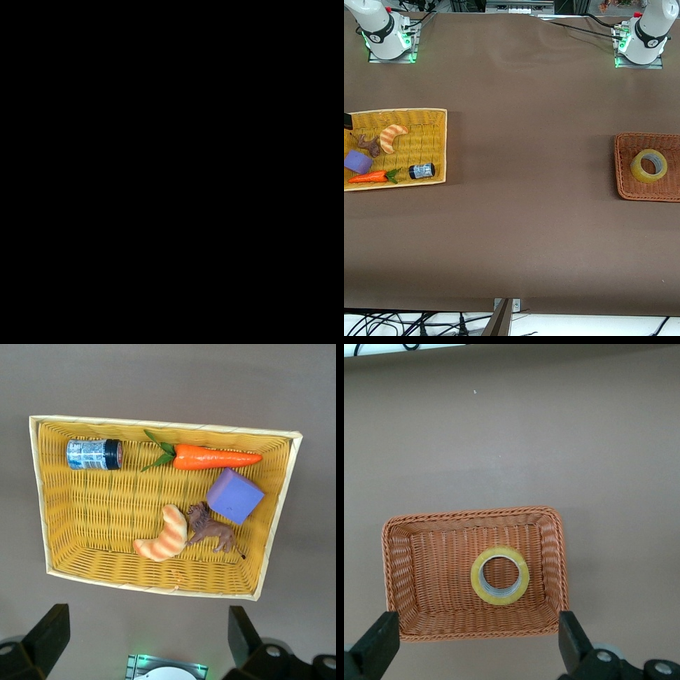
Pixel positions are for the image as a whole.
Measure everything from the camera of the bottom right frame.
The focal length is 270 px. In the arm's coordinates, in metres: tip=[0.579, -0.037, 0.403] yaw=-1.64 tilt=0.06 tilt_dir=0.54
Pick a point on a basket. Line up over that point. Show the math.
Basket: pixel (401, 574)
Going straight down, the gripper lands at: (499, 537)
Gap right in the picture ≈ -0.195 m
Gap up in the picture ≈ -0.066 m
Picture right, in the arm's axes = (cos(yaw), sin(yaw)) = (cos(-1.64), sin(-1.64)) = (-0.069, -0.998)
Picture up, in the arm's axes = (-sin(yaw), cos(yaw)) = (0.998, -0.069)
Move = gap right × picture right + gap up × picture up = -0.195 × (-0.069, -0.998) + (-0.066) × (0.998, -0.069) = (-0.052, 0.199) m
Target = tip + move = (0.579, -0.037) + (-0.052, 0.199) = (0.527, 0.162) m
Length of the move = √((-0.052)² + 0.199²) = 0.206 m
Lined up before the move (within 0.02 m)? 0.206 ≥ 0.02, so no
